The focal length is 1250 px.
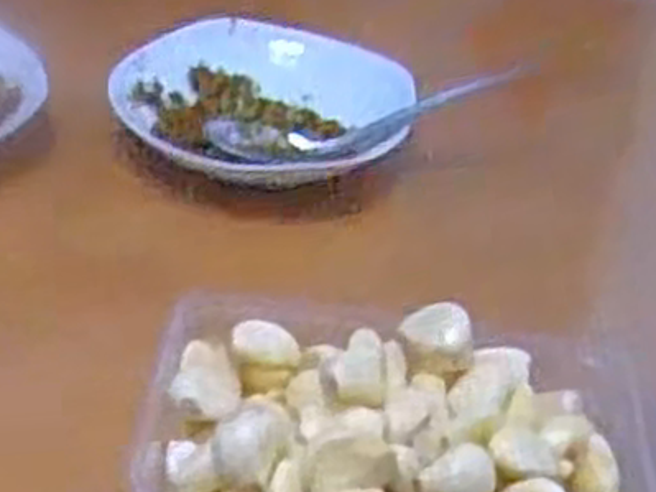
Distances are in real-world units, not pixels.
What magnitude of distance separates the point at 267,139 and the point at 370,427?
0.261 metres

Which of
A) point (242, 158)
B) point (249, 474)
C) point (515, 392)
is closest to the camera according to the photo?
point (249, 474)

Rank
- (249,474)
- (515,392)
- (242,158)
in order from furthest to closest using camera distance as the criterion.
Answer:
1. (242,158)
2. (515,392)
3. (249,474)

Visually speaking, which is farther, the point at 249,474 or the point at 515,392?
the point at 515,392

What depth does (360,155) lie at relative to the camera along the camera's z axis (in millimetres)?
630

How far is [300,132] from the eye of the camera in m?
0.640

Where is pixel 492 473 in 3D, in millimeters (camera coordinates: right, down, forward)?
(50, 69, 385)

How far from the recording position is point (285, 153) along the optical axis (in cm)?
63.2

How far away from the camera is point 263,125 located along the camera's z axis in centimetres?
64.0

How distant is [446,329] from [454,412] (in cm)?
3.1

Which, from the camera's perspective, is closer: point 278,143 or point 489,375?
point 489,375

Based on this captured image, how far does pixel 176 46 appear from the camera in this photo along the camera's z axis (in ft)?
2.217

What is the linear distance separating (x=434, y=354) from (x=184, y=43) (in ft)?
1.030

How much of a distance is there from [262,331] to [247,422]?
5.6 cm

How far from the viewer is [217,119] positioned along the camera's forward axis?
0.634 metres

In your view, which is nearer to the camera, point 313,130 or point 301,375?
point 301,375

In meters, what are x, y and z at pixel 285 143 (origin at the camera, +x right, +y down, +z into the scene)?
(-0.022, -0.052, 0.636)

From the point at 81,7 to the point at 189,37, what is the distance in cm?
63.7

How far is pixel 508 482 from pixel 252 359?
0.321 feet

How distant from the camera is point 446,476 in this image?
0.378 meters

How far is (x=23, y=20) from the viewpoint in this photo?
127.4 centimetres

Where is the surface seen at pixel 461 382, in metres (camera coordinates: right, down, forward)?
(0.045, 0.046, 0.427)

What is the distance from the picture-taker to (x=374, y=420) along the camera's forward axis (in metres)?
0.405
